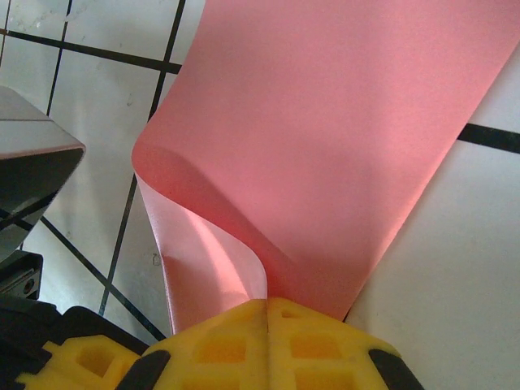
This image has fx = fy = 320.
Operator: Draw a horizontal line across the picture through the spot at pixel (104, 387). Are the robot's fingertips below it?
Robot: no
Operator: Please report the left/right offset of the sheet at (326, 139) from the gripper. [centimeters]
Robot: 1.6 cm right
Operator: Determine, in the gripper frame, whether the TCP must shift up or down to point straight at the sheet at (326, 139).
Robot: up
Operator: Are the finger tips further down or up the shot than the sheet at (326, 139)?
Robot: down
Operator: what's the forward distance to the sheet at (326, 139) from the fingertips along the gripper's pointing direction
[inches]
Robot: 0.7 in
